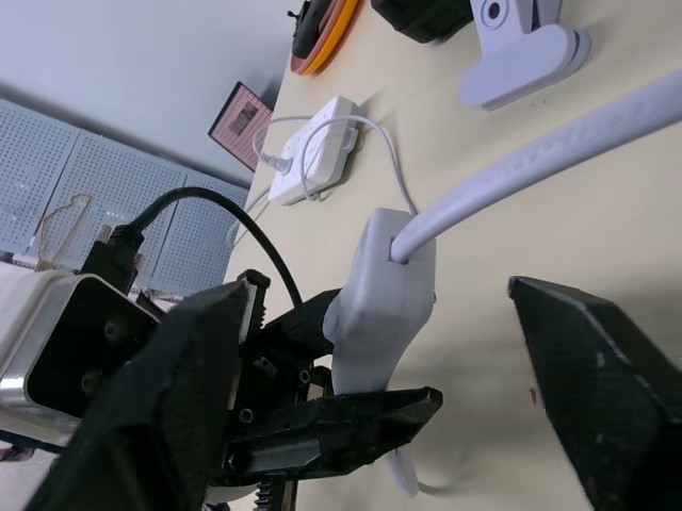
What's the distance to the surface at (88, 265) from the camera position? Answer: 5.9 inches
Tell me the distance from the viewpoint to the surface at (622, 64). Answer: 7.3 inches
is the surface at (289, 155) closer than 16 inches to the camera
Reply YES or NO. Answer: NO
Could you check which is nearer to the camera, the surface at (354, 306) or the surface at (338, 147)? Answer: the surface at (354, 306)
